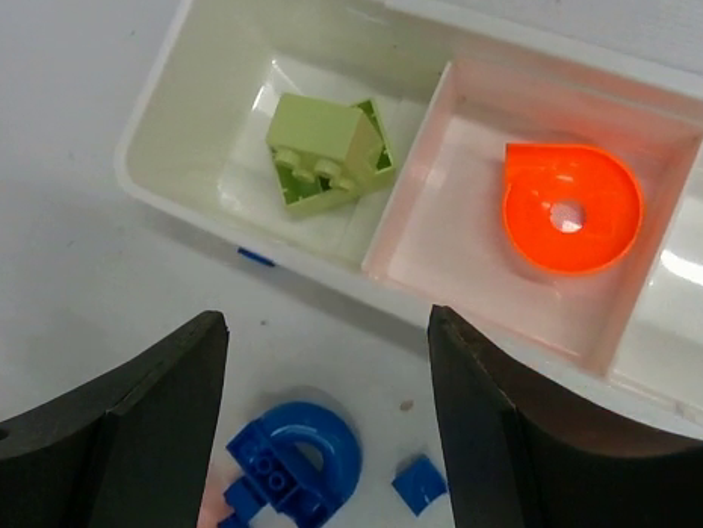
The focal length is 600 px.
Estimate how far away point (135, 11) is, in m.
0.301
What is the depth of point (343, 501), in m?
0.236
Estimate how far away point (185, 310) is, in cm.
27.2
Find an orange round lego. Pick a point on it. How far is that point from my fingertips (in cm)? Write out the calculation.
Where the fingertips would meet: at (326, 322), depth: about 14.9 cm
Orange round lego: at (575, 198), depth: about 21.3 cm
Forward = object depth - fingertip depth = 21.3 - 14.9 = 6.4 cm
Right of the fingertips: about 8.7 cm
Down from the fingertips: about -3.6 cm
Total distance = sqrt(forward^2 + right^2 + down^2) = sqrt(6.4^2 + 8.7^2 + (-3.6)^2) = 11.4 cm
